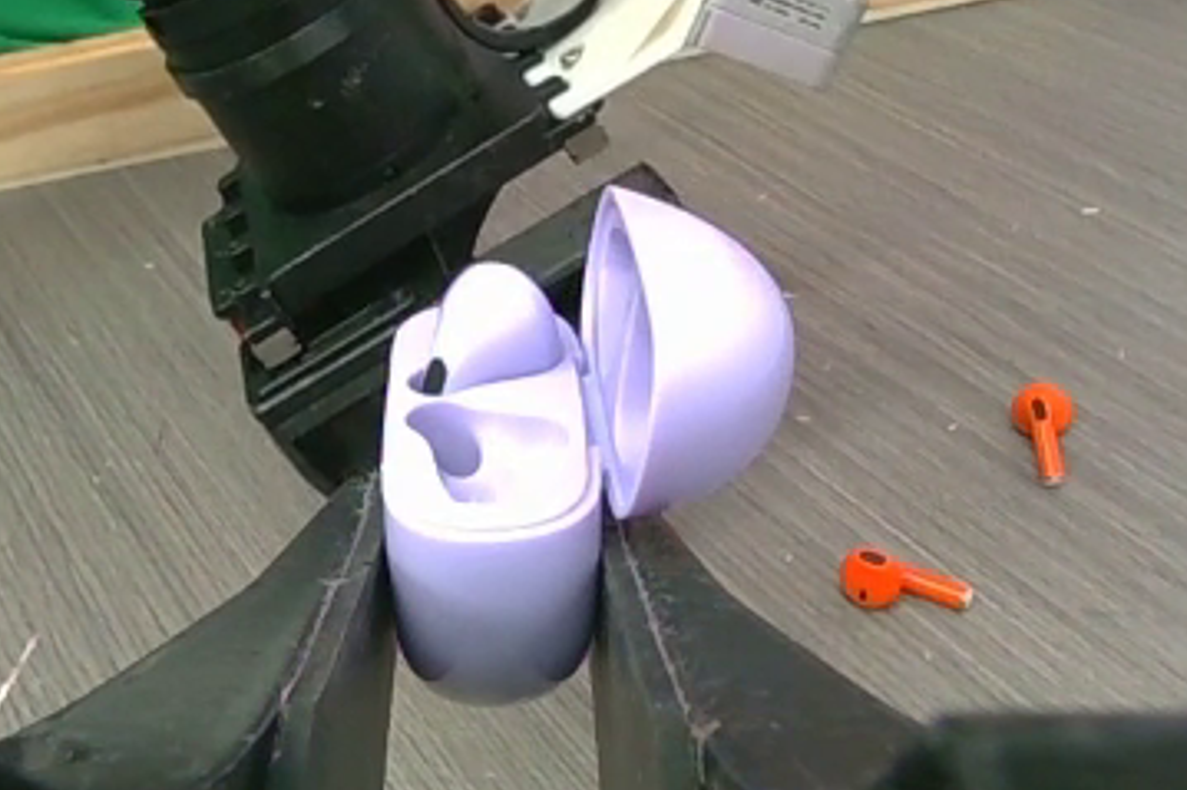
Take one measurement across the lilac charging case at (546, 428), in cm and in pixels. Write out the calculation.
True size ≈ 4.6 cm
Opposite edges: (395, 606), (717, 229)
Apparent size = √((717 − 395)² + (606 − 229)²) = 496 px
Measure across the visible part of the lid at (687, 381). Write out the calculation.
True size ≈ 2.7 cm
Opposite edges: (687, 213), (687, 500)
Apparent size = 500 − 213 = 287 px
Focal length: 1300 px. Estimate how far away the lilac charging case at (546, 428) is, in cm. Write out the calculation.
Depth = focal length × true size ÷ apparent size = 1300 × 4.6 ÷ 496 = 12.1 cm
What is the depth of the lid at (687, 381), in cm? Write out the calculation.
Depth = focal length × true size ÷ apparent size = 1300 × 2.7 ÷ 287 = 12.2 cm
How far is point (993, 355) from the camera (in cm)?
39.6
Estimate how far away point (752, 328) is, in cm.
11.6
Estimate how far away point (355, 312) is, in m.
0.281
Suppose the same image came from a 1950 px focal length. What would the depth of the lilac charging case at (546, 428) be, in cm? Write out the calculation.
Depth = focal length × true size ÷ apparent size = 1950 × 4.6 ÷ 496 = 18.1 cm
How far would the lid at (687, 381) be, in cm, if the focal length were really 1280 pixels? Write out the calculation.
Depth = focal length × true size ÷ apparent size = 1280 × 2.7 ÷ 287 = 12.0 cm
